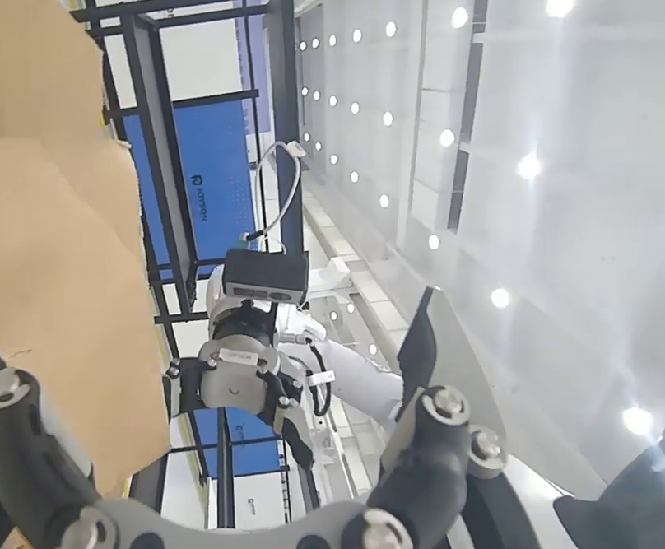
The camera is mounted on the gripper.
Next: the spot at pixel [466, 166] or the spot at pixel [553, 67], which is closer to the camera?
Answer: The spot at pixel [553, 67].
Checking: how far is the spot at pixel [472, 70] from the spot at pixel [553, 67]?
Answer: Approximately 0.92 metres.
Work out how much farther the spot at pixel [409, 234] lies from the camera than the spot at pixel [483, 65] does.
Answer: Approximately 1.55 metres.
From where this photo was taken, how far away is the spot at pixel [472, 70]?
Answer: Approximately 5.11 metres.
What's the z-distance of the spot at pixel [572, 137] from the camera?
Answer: Approximately 4.53 metres.
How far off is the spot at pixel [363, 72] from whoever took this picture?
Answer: Approximately 6.36 metres.
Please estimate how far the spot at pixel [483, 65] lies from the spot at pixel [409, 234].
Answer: Approximately 2.44 metres.
